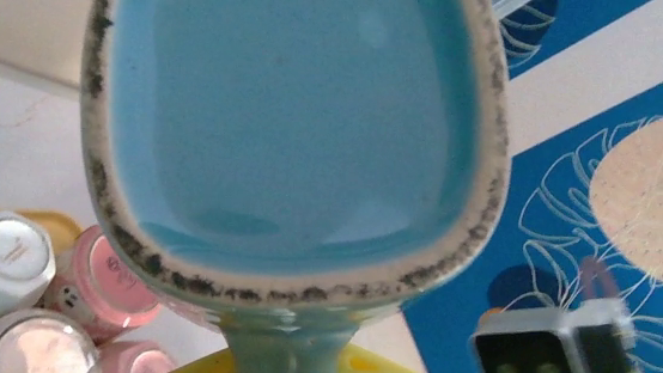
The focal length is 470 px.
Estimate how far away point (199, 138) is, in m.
0.065
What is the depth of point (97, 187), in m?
0.062
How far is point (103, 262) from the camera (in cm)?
36.0
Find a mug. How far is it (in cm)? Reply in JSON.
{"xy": [293, 104], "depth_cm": 6.5}
